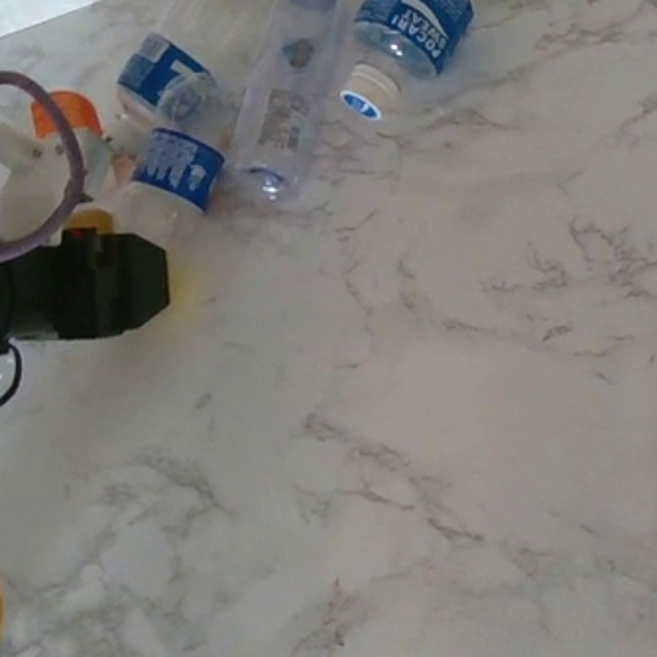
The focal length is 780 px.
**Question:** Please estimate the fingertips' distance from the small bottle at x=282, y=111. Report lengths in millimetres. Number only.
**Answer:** 427

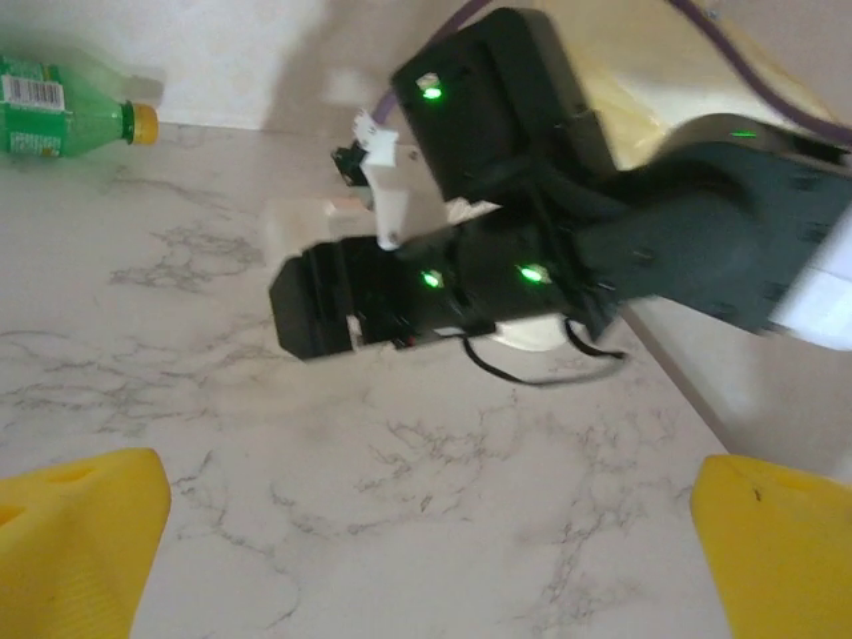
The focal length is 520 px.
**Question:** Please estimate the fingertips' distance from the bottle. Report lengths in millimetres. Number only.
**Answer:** 383

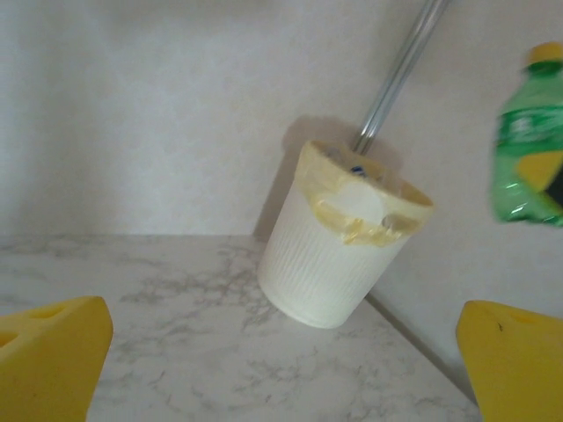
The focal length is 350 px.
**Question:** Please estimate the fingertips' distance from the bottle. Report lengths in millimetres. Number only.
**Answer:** 275

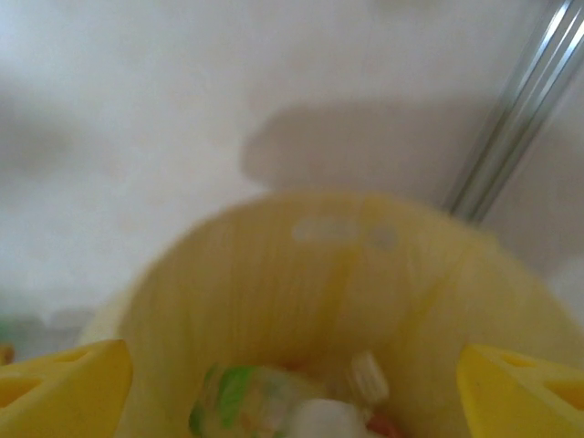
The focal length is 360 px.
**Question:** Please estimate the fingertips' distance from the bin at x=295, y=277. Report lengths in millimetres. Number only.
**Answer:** 214

